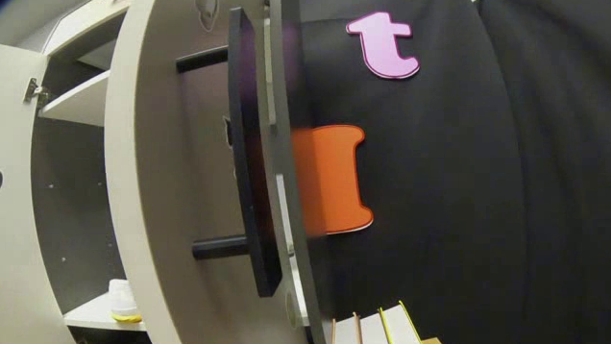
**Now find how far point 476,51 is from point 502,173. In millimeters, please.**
About 481mm

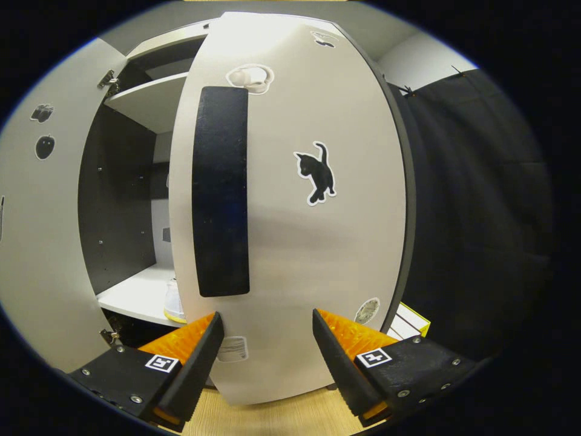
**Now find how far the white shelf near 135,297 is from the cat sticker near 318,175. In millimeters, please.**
About 401mm

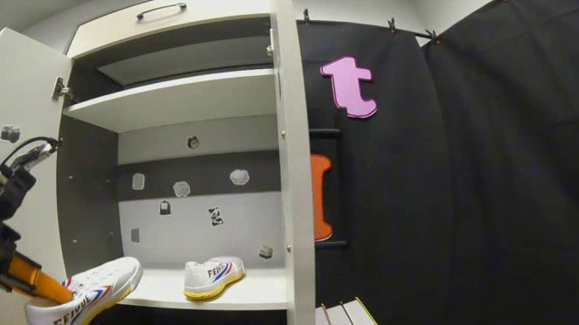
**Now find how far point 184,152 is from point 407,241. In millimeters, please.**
About 792mm

